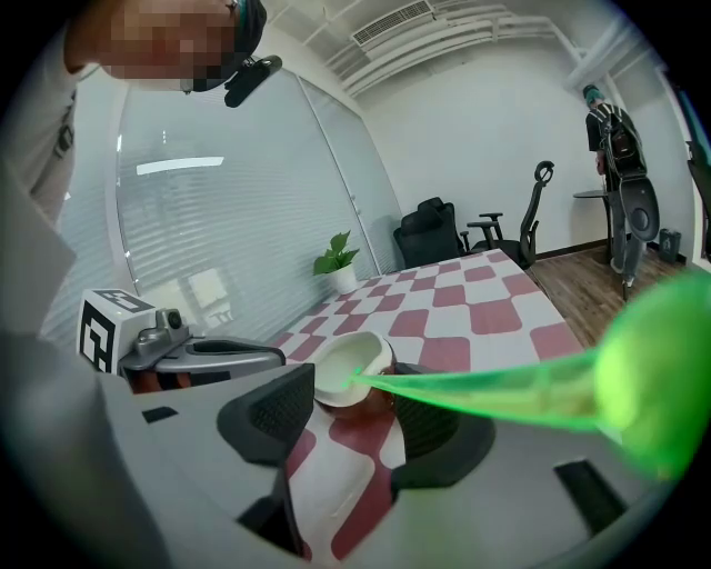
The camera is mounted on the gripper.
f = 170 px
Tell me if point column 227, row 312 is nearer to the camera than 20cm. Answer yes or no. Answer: no
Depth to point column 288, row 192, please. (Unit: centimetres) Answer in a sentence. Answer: Measured from the camera, point column 288, row 192 is 64.1cm away.
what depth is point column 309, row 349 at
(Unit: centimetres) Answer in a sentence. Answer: The depth of point column 309, row 349 is 34.0cm.
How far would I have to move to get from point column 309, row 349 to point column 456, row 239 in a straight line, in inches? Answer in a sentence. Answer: The distance separating point column 309, row 349 and point column 456, row 239 is roughly 50.7in.
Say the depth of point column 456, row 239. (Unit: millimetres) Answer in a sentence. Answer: Measured from the camera, point column 456, row 239 is 1163mm away.
